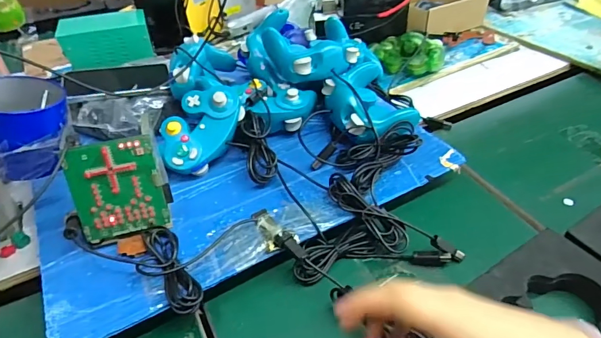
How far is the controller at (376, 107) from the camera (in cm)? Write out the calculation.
Edge pixels: (352, 141), (416, 109)
Actual size ≈ 10.3 cm
Apparent size = √((416 - 352)² + (141 - 109)²) = 72 px
Focal length ≈ 410 px
Distance from the camera = focal length × actual size / apparent size = 410 × 10.3 / 72 = 58.7 cm
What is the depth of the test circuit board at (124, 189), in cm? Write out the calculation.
Edge pixels: (71, 198), (167, 175)
Actual size ≈ 10.5 cm
Apparent size = √((167 - 71)² + (198 - 175)²) = 99 px
Distance from the camera = focal length × actual size / apparent size = 410 × 10.5 / 99 = 43.5 cm
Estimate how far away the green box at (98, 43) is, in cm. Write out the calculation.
Edge pixels: (59, 45), (148, 33)
Actual size ≈ 17.6 cm
Apparent size = √((148 - 59)² + (45 - 33)²) = 90 px
Distance from the camera = focal length × actual size / apparent size = 410 × 17.6 / 90 = 80.2 cm
